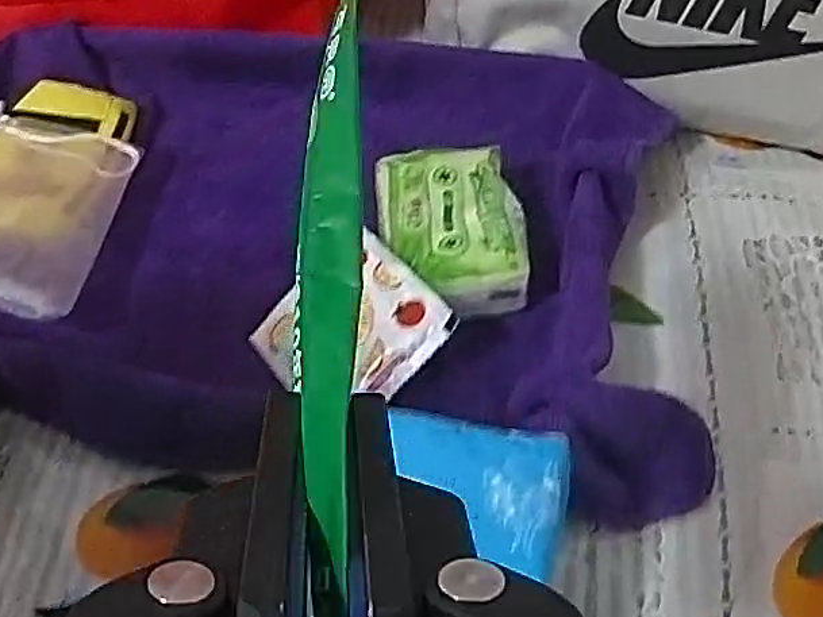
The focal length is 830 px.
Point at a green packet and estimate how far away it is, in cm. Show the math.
Position in the image: (453, 222)
Opposite edges: (385, 240), (524, 224)
Size in pixels = √((524 − 385)² + (240 − 224)²) = 140 px
Physical size ≈ 5.6 cm
Distance = focal length × physical size / size in pixels = 830 × 5.6 / 140 = 33.2 cm
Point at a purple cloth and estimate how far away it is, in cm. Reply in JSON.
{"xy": [85, 374], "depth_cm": 28.8}
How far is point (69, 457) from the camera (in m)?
0.304
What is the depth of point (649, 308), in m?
0.317
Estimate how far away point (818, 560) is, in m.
0.230
